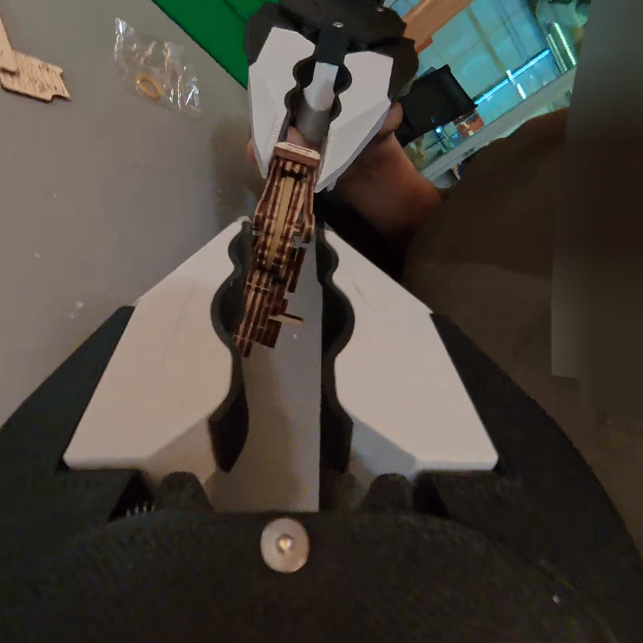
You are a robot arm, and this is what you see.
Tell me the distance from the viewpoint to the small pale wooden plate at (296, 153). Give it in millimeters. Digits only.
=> 140
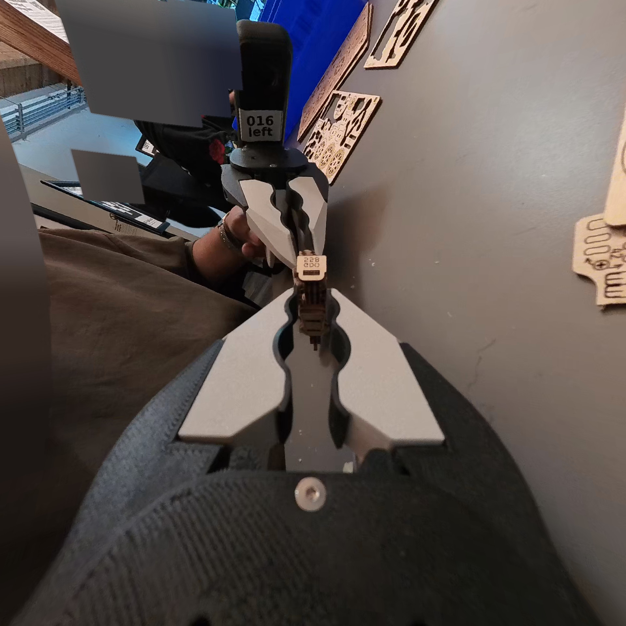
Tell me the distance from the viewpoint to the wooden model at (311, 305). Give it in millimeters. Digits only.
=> 158
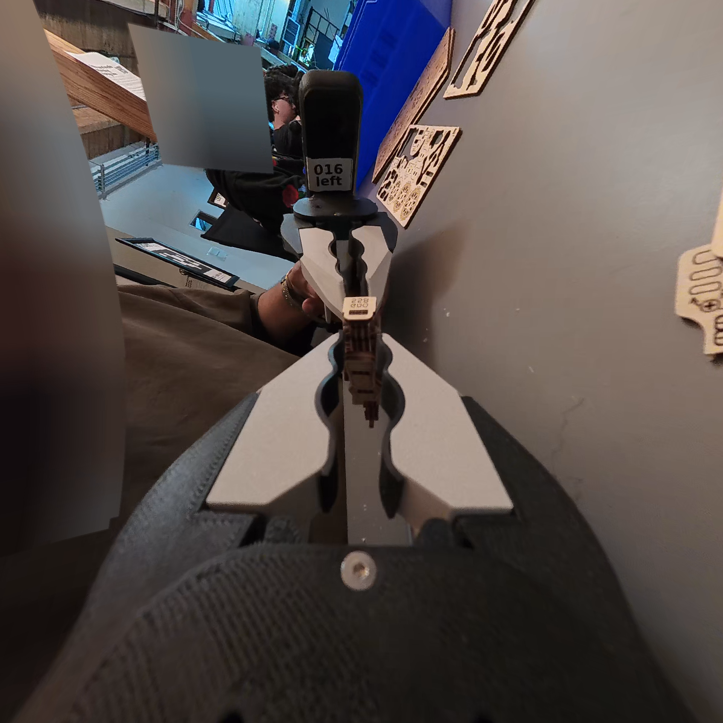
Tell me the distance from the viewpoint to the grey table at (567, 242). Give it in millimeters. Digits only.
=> 135
